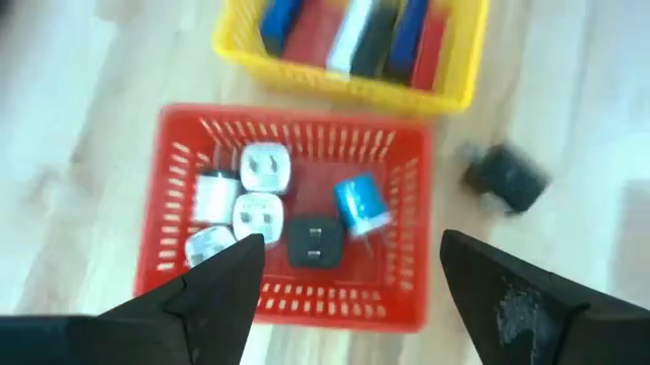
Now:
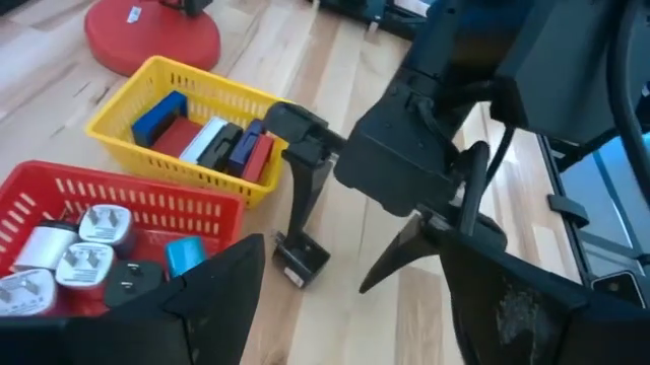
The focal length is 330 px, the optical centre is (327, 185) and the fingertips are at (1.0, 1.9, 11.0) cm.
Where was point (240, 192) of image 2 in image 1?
[415, 107]
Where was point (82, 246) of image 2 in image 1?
[249, 198]
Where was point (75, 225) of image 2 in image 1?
[235, 171]
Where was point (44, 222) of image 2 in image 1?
[203, 169]
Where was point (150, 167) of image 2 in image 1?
[296, 83]
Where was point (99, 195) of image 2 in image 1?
[248, 132]
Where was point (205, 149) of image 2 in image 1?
[356, 47]
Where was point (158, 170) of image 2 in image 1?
[306, 85]
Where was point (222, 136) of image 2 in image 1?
[374, 22]
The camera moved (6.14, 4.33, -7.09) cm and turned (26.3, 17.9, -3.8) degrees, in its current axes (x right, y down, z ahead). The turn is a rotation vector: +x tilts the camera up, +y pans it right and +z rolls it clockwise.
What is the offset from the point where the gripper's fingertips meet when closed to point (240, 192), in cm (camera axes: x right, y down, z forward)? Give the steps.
In image 1: (415, 107)
Lens distortion: small
Without the rotation = (415, 107) rotated by (-26.3, -17.9, 3.8) degrees = (308, 265)
Parallax in y = 265 - 192 = 73 px
Pixels from centre = 265 - 185 = 80 px
Depth = (focal length × move down - pixels from centre × move ahead) / parallax = (330 × 4.33 - 80 × (-7.09)) / 73 = (1428.9 - (-567.2)) / 73 = 1996.1 / 73 = 27.3 cm
Right of the camera = (x - centre x) × depth / focal length = (240 - 327) × 27.3 / 330 = -7.2 cm
Down from the camera = (y - centre y) × depth / focal length = (192 - 185) × 27.3 / 330 = 0.6 cm
Offset = (right, down, depth) - fingertips = (-7.2, 0.6, 27.3) - (1.0, 1.9, 11.0) = (-8.2, -1.3, 16.3) cm
Between the fingers? no
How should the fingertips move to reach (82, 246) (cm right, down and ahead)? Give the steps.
In image 1: (249, 198)
Lens distortion: small
Without the rotation = (249, 198) rotated by (-26.3, -17.9, 3.8) degrees = (96, 370)
Parallax in y = 370 - 246 = 124 px
Pixels from centre = 370 - 185 = 185 px
Depth = (focal length × move down - pixels from centre × move ahead) / parallax = (330 × 4.33 - 185 × (-7.09)) / 124 = (1428.9 - (-1311.65)) / 124 = 2740.55 / 124 = 22.1 cm
Right of the camera ≈ -16.6 cm
Down from the camera ≈ 4.2 cm
Offset = (right, down, depth) - fingertips = (-16.6, 4.2, 22.1) - (1.0, 1.9, 11.0) = (-17.6, 2.3, 11.1) cm
Between the fingers? no
